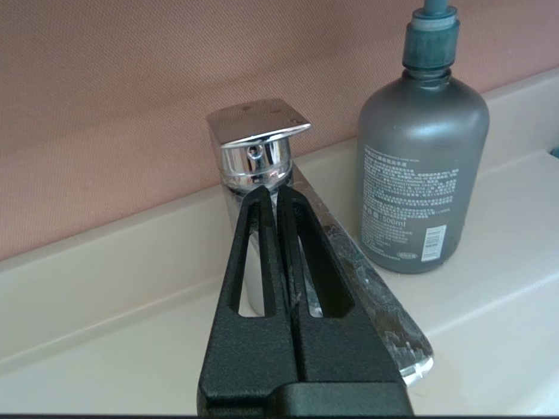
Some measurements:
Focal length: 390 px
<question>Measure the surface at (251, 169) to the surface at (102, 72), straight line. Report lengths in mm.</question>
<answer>110</answer>
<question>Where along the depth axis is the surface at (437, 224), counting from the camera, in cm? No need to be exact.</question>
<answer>26</answer>
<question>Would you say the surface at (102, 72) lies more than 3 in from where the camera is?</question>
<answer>yep</answer>
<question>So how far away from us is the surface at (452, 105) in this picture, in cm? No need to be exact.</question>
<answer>22</answer>
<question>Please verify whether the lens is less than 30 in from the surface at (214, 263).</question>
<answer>yep</answer>
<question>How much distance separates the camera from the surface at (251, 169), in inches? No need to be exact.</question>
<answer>8</answer>
